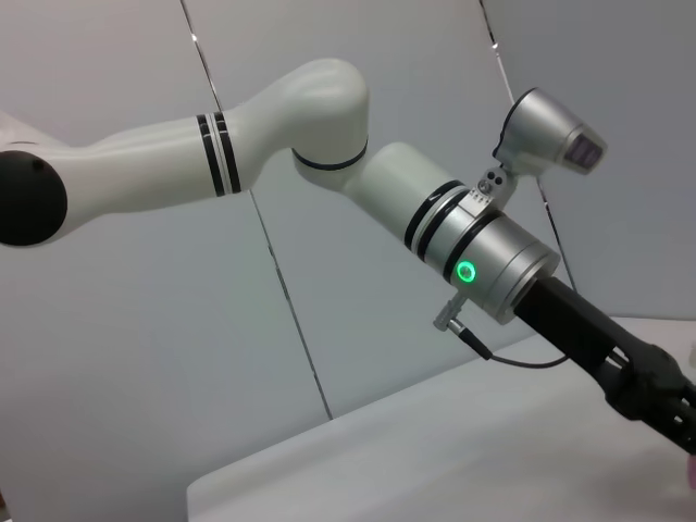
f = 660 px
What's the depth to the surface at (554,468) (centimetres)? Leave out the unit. 52.1
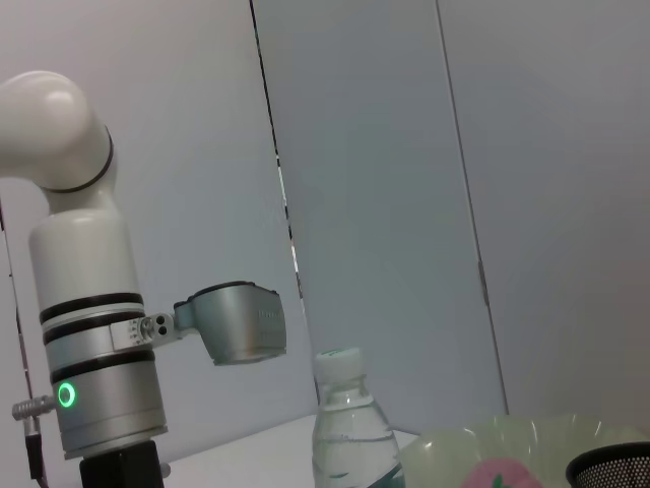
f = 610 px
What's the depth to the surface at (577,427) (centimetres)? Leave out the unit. 56.5
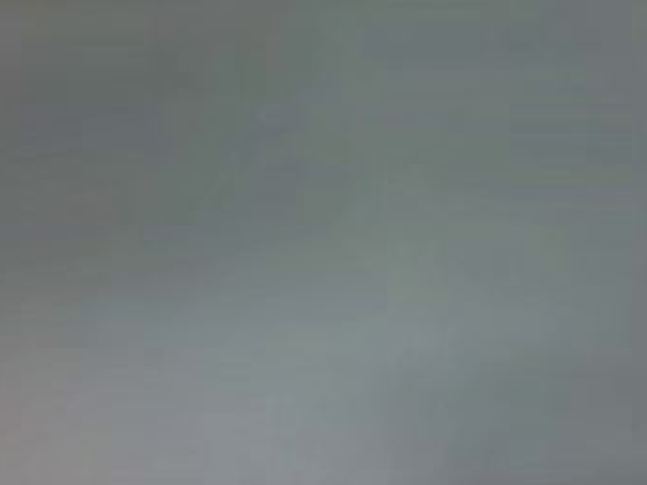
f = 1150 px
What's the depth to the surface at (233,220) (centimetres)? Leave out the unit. 22.0
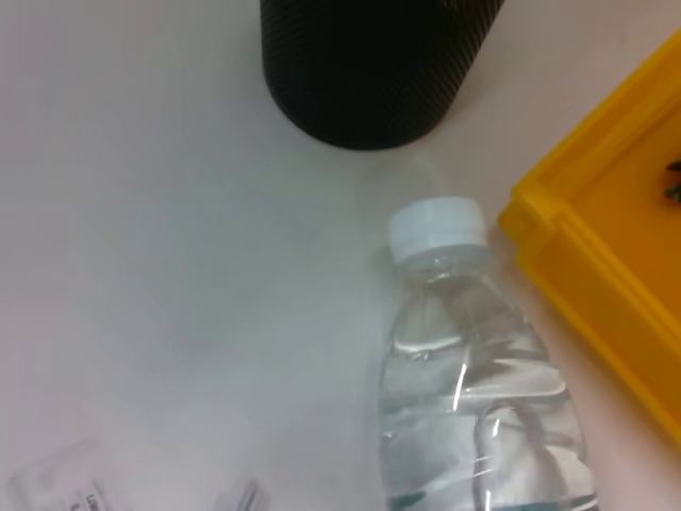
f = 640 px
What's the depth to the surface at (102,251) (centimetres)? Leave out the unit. 22.6
